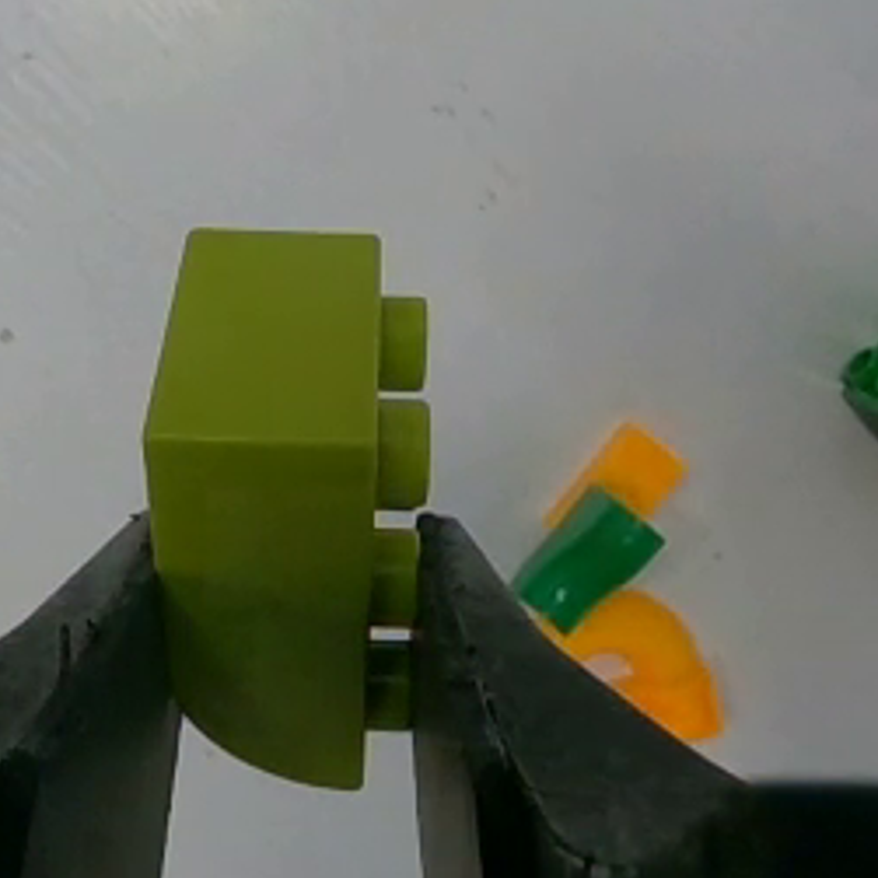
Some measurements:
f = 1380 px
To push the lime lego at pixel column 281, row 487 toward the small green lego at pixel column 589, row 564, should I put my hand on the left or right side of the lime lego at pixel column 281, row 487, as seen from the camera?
Left.
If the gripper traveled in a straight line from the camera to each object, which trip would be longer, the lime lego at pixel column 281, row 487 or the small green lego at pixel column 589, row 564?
The small green lego.
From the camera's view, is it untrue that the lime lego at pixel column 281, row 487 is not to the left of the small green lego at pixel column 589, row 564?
Yes.
